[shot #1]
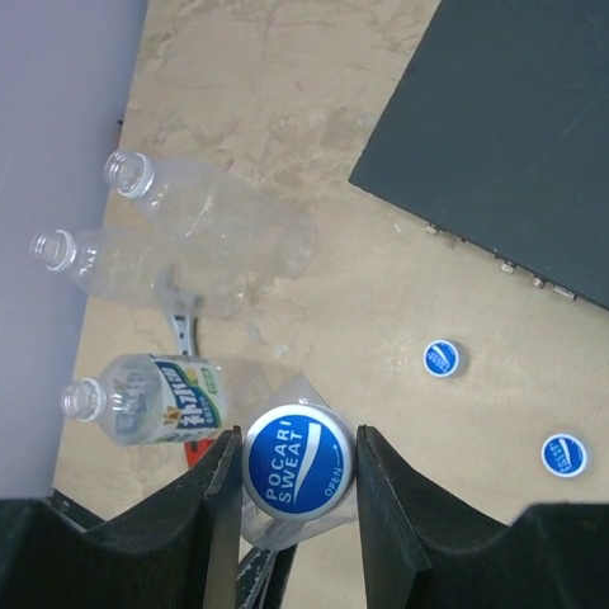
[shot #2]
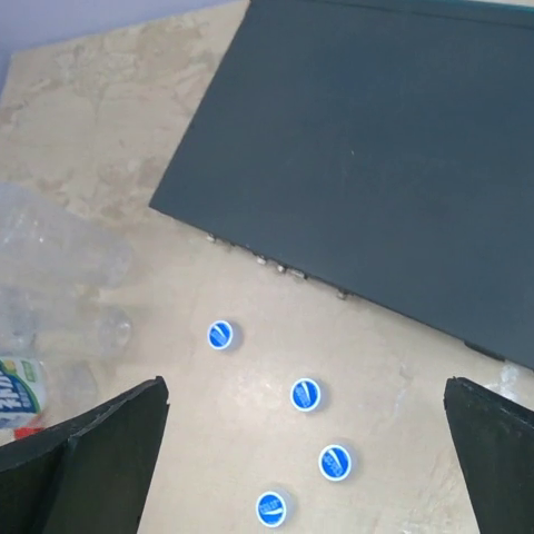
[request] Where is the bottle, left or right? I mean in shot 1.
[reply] left
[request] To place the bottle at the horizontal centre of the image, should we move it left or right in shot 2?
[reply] right
